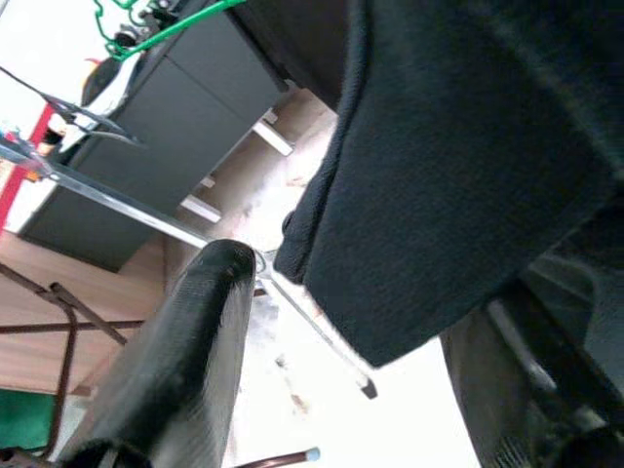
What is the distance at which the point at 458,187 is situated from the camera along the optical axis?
60mm

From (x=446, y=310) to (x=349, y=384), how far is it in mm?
840

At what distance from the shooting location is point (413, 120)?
6.3cm

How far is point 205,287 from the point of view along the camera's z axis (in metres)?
0.072

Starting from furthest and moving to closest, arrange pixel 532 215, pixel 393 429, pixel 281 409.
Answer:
pixel 281 409 → pixel 393 429 → pixel 532 215

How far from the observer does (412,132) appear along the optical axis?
0.063m

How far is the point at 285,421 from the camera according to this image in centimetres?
90.2

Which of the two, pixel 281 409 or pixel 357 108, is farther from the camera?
pixel 281 409

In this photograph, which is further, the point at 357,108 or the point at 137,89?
the point at 137,89

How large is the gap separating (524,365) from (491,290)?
0.014 metres

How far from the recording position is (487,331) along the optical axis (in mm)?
72

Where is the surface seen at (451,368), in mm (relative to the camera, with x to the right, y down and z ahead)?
(31, 31, 88)

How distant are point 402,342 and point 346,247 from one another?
0.060ft

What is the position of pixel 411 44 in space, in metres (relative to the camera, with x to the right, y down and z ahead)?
(0.016, -0.030, 0.063)

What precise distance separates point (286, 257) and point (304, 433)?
89.4 centimetres

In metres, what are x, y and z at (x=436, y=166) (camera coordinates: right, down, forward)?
(0.019, -0.010, 0.061)

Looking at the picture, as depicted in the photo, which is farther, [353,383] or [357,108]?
[353,383]

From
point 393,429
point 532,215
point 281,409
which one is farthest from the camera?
point 281,409

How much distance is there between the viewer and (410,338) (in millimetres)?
63

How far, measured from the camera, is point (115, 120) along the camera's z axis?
3.415ft

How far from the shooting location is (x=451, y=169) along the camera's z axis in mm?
61

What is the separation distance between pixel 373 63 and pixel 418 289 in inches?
1.52
